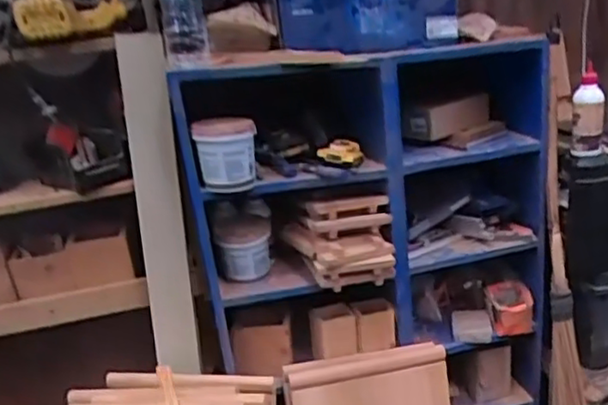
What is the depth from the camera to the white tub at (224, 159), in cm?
135.1
